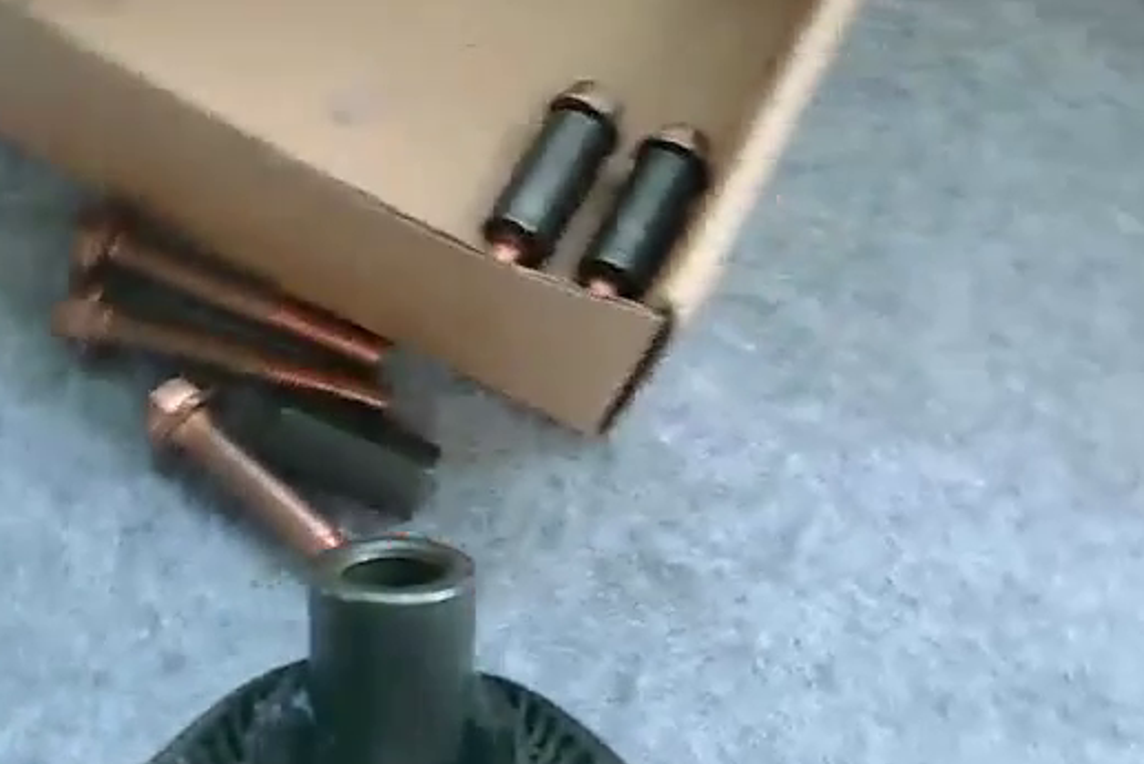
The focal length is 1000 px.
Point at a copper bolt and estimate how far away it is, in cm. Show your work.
Pixel: (102, 238)
Edge pixels: (77, 241), (352, 323)
Apparent span = sqrt((352 - 77)**2 + (323 - 241)**2) = 287 px
Real span ~ 6.2 cm
Distance from the camera = focal length * real span / apparent span = 1000 * 6.2 / 287 = 21.6 cm
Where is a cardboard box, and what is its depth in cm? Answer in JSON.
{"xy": [328, 131], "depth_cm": 25.2}
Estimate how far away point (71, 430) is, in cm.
22.7
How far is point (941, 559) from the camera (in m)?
0.233
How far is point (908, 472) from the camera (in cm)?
23.7
